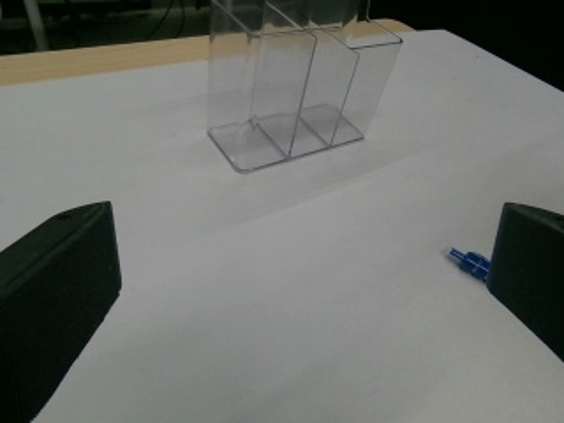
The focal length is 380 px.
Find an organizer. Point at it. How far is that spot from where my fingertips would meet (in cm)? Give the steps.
Where the fingertips would meet: at (312, 218), depth ≈ 11.2 cm
Organizer: at (302, 57), depth ≈ 23.3 cm
Forward = object depth − fingertip depth = 23.3 − 11.2 = 12.1 cm
Right of the fingertips ≈ 0.5 cm
Down from the fingertips ≈ -9.6 cm
Total distance = √(forward² + right² + down²) = √(12.1² + 0.5² + (-9.6)²) = 15.5 cm
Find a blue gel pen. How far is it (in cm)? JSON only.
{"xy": [474, 263], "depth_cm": 24.3}
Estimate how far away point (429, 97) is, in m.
0.409
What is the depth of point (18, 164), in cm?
25.3
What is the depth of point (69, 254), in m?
0.072
